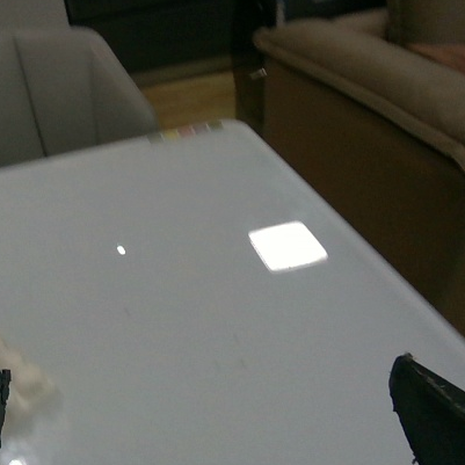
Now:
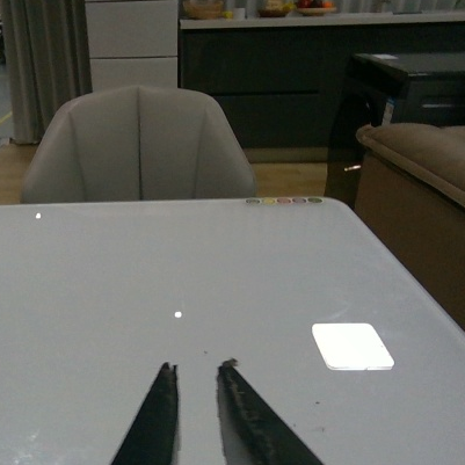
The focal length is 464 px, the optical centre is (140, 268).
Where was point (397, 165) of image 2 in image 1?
[295, 66]
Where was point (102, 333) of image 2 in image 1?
[24, 315]
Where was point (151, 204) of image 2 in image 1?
[54, 161]
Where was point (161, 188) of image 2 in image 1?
[63, 140]
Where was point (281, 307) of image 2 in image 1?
[195, 249]
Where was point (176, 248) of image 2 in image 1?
[86, 206]
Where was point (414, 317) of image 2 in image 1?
[318, 232]
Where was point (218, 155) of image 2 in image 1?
[113, 95]
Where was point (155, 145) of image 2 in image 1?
[47, 95]
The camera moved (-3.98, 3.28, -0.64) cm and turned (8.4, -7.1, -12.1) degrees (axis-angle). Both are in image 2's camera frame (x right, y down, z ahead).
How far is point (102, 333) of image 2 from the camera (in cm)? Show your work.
Same point in image 1: (24, 315)
Lens distortion: small
With the camera's turn undone = (24, 315) rotated by (-8.4, 7.1, 12.1) degrees = (67, 363)
Disparity in x = 67 - 102 = -35 px
Pixels from centre = 67 - 140 = -73 px
Depth = (focal length * move right - pixels from centre * move ahead) / disparity = (464 * (-3.98) - (-73) * (-0.64)) / (-35) = (-1846.72 - 46.72) / (-35) = -1893.44 / (-35) = 54.1 cm
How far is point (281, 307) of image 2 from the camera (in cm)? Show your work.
Same point in image 1: (195, 249)
Lens distortion: small
With the camera's turn undone = (195, 249) rotated by (-8.4, 7.1, 12.1) degrees = (250, 336)
Disparity in x = 250 - 281 = -31 px
Pixels from centre = 250 - 140 = 110 px
Depth = (focal length * move right - pixels from centre * move ahead) / disparity = (464 * (-3.98) - 110 * (-0.64)) / (-31) = (-1846.72 - (-70.4)) / (-31) = -1776.32 / (-31) = 57.3 cm
